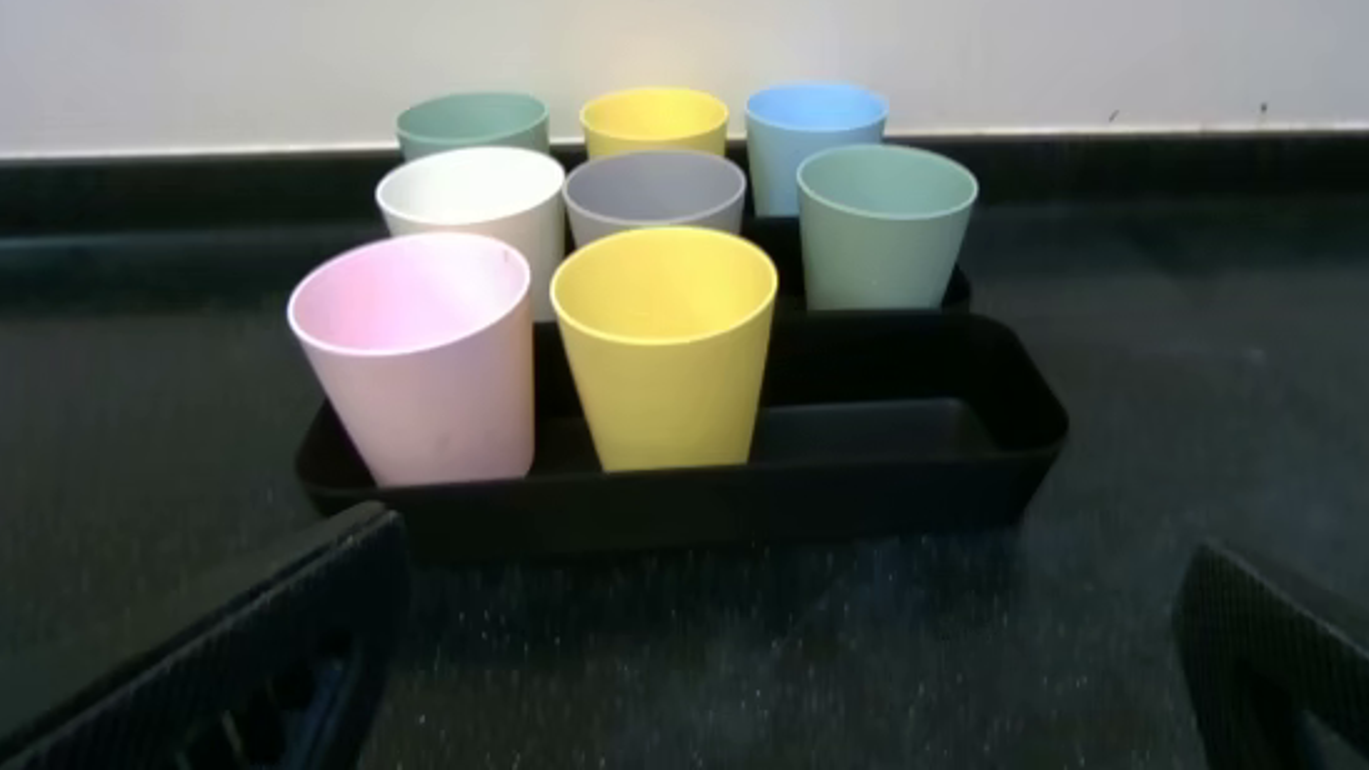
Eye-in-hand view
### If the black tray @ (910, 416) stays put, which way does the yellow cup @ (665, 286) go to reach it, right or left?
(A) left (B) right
B

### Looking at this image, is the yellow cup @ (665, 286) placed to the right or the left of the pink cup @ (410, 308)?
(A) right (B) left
A

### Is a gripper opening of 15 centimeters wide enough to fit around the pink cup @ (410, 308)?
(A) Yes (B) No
A

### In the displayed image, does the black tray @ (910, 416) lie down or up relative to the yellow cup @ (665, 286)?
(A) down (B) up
A

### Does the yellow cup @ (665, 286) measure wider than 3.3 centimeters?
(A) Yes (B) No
A

